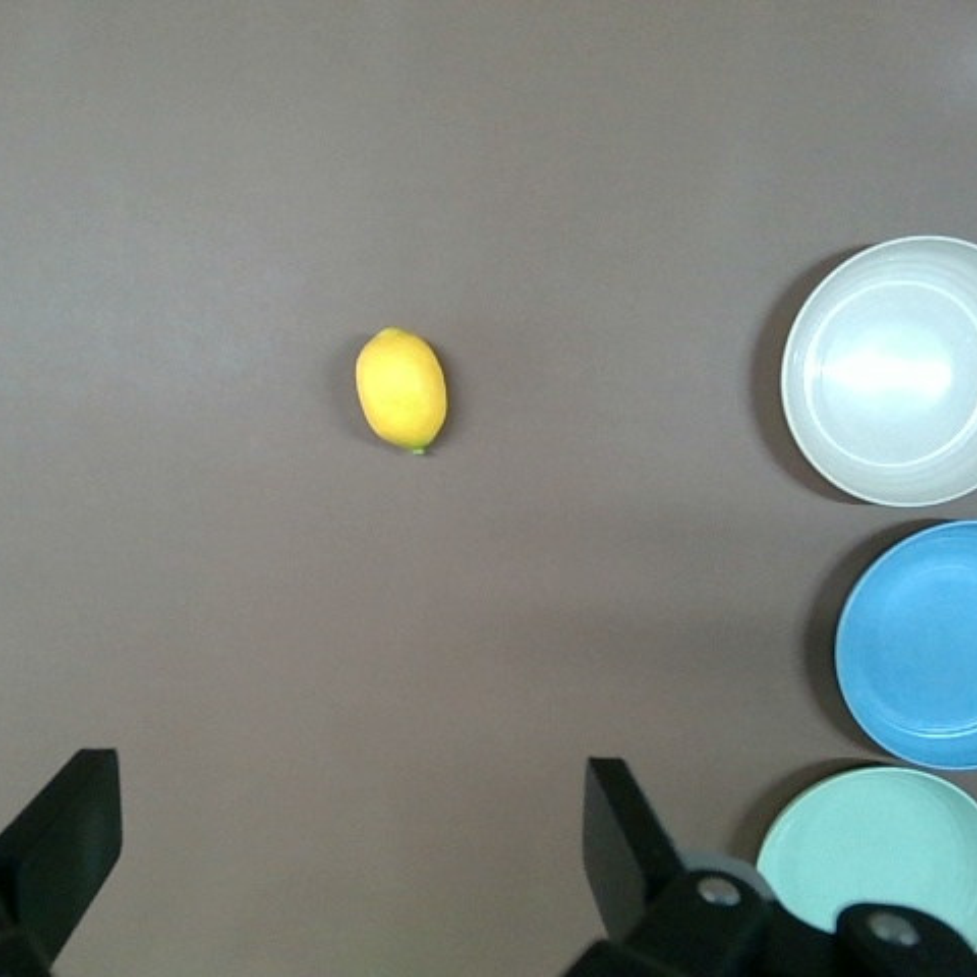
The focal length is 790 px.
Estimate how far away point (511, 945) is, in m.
0.661
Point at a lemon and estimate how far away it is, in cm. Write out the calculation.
Location: (399, 371)
Edges: (401, 330), (401, 446)
Span in pixels = 446 - 330 = 116 px
True span: about 8.2 cm
Distance = focal length * true span / span in pixels = 790 * 8.2 / 116 = 55.8 cm
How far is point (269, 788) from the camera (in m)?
0.649
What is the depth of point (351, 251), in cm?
59.7
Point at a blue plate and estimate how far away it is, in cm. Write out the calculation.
Location: (941, 640)
Edges: (942, 526), (942, 768)
Span in pixels = 768 - 526 = 242 px
True span: about 19.5 cm
Distance = focal length * true span / span in pixels = 790 * 19.5 / 242 = 63.7 cm
